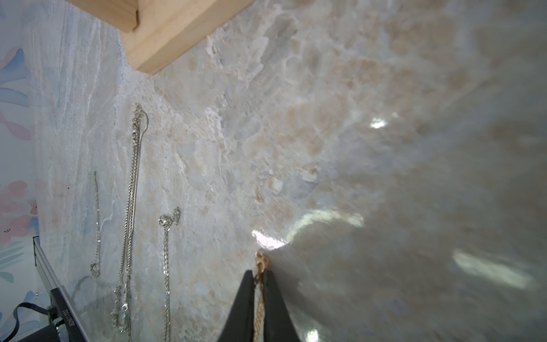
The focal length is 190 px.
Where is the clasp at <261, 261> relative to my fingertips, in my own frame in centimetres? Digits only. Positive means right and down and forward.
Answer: -0.1, -0.5, 0.6
